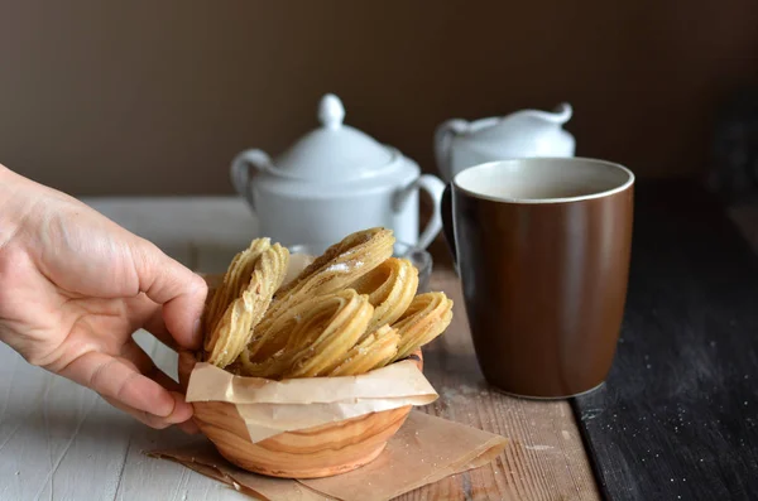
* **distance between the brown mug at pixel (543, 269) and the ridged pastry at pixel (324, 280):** 11.8 cm
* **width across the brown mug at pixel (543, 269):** 9.0 cm
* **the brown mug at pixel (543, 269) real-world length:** 12.7 cm
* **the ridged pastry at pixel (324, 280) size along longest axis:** 9.3 cm
